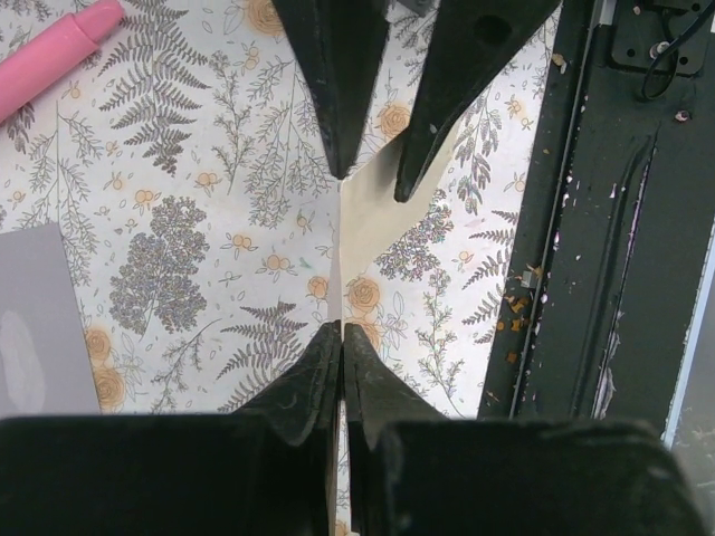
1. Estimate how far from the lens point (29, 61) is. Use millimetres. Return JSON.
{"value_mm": 390}
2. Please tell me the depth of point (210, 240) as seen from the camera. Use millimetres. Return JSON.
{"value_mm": 419}
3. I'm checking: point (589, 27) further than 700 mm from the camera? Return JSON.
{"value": false}
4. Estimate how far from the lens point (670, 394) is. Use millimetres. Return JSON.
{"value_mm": 398}
